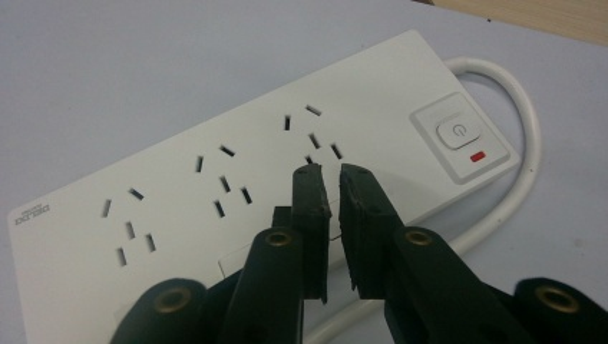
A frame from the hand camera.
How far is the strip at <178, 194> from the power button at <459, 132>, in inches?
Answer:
4.9
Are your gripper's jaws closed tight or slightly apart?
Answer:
Slightly apart
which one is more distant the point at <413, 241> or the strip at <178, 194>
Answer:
strip at <178, 194>
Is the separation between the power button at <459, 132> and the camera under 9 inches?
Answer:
yep
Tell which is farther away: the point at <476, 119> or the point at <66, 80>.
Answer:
point at <66, 80>
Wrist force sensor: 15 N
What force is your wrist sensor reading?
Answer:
My wrist force sensor is reading 15 N.
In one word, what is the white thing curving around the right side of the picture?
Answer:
Cable
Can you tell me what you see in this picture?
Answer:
A white power strip with several sockets and a white cable lies on a pale surface, with the dark jaws of my gripper in front of it.
